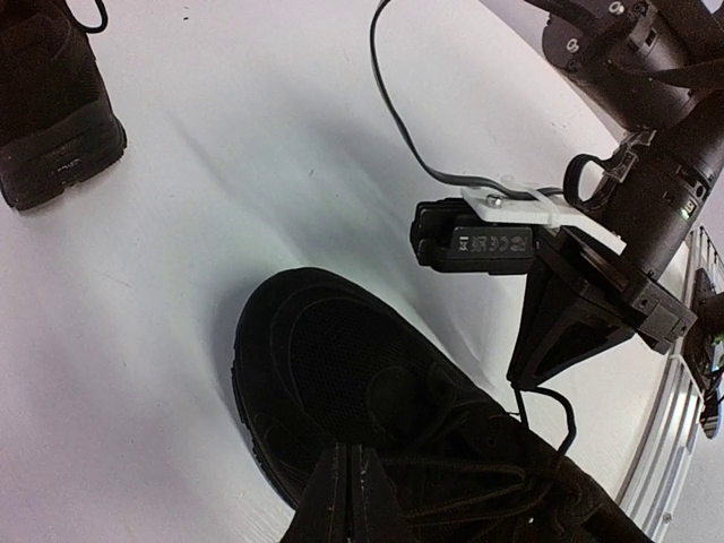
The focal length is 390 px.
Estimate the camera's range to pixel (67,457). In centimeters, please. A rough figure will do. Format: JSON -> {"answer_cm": 14}
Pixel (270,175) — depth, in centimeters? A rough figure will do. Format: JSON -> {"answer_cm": 25}
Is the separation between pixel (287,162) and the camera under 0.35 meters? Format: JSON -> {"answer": true}
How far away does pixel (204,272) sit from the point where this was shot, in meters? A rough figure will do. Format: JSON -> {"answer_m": 0.21}
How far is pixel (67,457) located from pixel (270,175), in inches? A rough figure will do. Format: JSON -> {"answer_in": 8}
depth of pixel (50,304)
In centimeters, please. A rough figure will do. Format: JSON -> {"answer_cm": 17}
